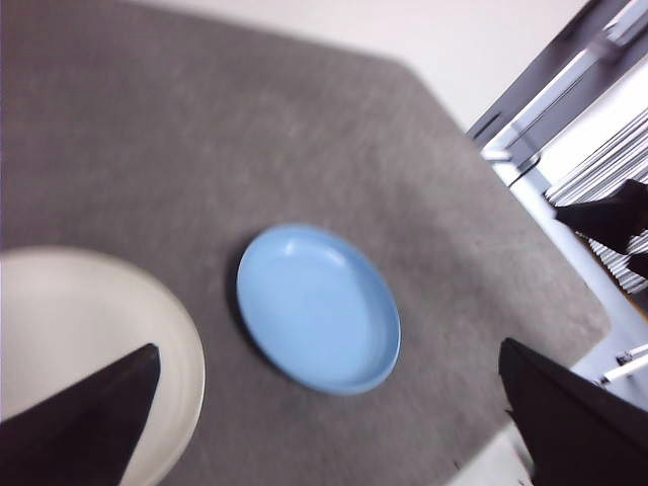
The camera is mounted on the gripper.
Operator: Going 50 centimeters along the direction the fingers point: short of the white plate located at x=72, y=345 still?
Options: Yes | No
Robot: No
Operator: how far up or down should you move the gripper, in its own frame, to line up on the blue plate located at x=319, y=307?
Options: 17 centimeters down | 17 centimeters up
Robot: 17 centimeters down
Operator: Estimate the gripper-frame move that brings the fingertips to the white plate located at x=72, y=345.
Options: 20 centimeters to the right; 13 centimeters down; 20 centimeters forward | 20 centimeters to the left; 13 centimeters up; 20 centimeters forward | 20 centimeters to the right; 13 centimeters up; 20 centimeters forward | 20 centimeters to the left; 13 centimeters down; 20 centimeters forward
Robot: 20 centimeters to the left; 13 centimeters down; 20 centimeters forward
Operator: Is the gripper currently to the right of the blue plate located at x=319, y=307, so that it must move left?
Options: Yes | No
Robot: Yes
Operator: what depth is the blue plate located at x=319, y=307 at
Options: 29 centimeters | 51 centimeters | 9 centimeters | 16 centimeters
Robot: 51 centimeters
